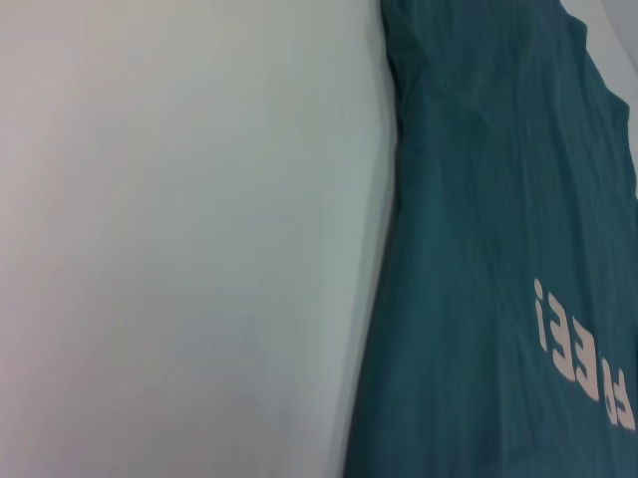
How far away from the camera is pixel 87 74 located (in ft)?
0.550

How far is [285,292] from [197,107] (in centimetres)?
6.8

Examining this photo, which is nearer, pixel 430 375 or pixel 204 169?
pixel 204 169

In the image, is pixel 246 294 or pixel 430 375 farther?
pixel 430 375

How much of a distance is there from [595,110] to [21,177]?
2.262 feet

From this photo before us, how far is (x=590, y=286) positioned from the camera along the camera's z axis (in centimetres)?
47.5

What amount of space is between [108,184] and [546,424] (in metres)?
0.277

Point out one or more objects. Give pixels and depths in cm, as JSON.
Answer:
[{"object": "shirt", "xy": [478, 248], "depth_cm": 33.3}]

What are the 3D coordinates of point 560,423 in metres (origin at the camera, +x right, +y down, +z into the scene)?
(0.143, 0.104, 0.353)

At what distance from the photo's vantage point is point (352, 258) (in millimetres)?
243

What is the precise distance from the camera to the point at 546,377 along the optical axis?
356mm

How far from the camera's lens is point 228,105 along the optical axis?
21.0cm

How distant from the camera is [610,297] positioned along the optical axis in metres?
0.521

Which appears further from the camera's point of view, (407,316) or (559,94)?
(559,94)

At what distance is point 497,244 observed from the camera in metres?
0.358

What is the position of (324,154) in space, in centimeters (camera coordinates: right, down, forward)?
(0.5, -3.6, 24.9)

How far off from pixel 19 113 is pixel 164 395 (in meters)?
0.079

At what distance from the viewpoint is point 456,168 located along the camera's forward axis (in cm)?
33.6
